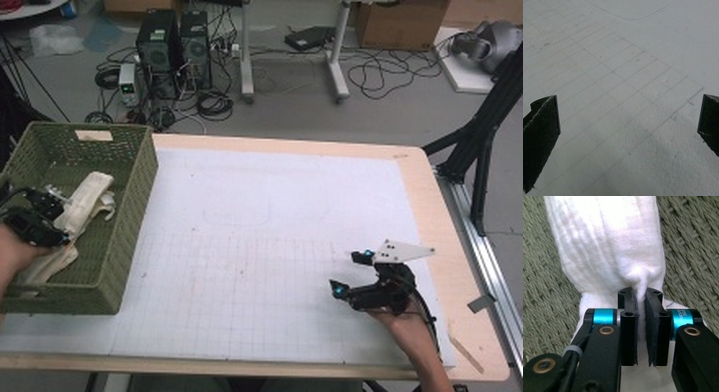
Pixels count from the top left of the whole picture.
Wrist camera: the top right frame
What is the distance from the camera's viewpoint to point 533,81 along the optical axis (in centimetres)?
19.2

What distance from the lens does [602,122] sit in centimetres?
15.4

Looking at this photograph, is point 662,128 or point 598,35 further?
point 598,35

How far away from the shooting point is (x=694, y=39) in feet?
0.716

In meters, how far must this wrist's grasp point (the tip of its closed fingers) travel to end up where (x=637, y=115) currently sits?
0.046

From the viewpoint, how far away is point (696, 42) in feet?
0.700

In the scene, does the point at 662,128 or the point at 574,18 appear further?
the point at 574,18

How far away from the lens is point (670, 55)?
0.663ft

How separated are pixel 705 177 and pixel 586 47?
18.5 centimetres

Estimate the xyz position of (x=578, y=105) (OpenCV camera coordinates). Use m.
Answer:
(-0.041, 0.007, 0.167)

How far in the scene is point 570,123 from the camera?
0.155 meters

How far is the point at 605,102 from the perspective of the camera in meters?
0.167

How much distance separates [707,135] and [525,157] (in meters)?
0.088

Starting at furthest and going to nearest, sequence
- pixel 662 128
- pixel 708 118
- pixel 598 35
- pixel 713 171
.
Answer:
pixel 598 35
pixel 662 128
pixel 713 171
pixel 708 118

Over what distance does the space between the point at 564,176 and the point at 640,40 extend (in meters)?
0.175

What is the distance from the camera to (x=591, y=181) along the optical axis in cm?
12.4

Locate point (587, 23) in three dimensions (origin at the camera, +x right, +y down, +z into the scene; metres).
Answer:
(-0.050, -0.110, 0.260)

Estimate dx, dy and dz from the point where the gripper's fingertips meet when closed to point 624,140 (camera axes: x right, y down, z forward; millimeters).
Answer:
(1, 27, 29)

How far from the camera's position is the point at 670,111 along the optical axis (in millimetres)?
156

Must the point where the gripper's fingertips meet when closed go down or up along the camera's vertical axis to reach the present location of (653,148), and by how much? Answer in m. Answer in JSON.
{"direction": "down", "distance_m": 0.032}

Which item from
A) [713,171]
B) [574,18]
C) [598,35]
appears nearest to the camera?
[713,171]

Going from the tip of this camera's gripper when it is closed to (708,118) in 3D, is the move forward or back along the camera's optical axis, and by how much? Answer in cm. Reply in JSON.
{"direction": "back", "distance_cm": 1.8}

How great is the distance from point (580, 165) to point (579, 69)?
0.109 metres

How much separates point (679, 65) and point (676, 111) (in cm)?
6.1

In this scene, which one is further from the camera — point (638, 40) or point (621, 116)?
point (638, 40)

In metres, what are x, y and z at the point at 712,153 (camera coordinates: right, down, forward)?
(0.066, 0.040, 0.132)
